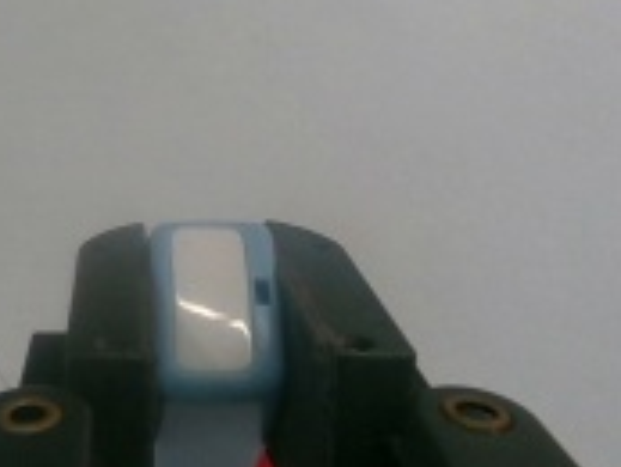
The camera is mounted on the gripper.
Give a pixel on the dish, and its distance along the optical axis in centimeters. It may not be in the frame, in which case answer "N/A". N/A
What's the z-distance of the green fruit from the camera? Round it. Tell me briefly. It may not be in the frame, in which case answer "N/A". N/A
Point to a light-blue stamp. It may not be in the frame, in which case answer "N/A". 209,339
